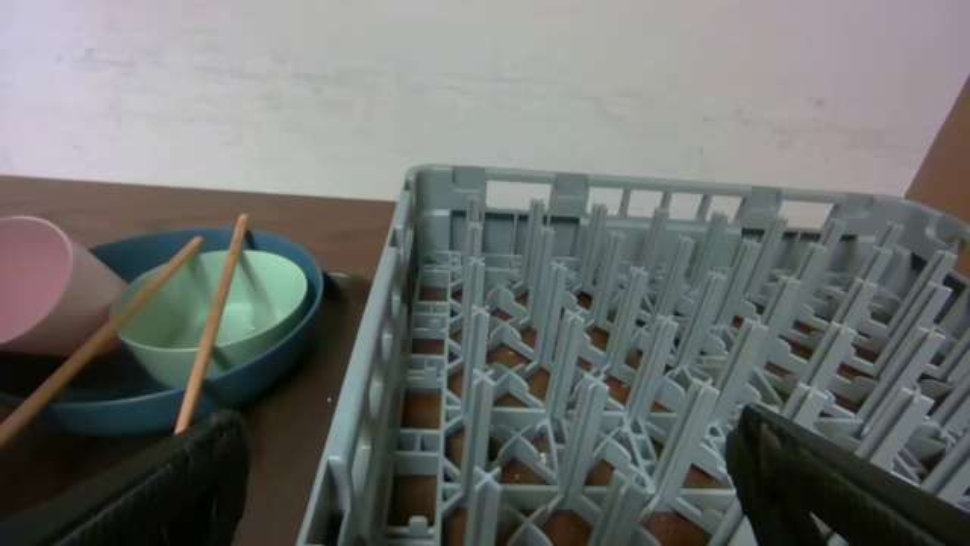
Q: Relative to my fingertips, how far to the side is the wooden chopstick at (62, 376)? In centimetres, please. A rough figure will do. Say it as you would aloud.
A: Left by twenty-one centimetres.
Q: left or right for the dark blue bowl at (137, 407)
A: Left.
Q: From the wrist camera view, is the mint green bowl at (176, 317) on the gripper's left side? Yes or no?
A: Yes.
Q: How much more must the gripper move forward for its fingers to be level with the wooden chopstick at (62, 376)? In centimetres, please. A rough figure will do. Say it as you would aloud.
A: Thirteen centimetres.
